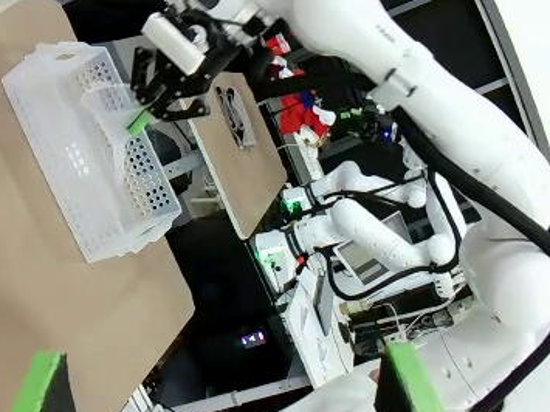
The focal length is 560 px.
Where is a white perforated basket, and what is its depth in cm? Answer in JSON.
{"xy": [113, 219], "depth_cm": 72.5}
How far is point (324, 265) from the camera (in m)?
2.496
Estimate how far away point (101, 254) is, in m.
0.695
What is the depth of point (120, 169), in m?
0.863
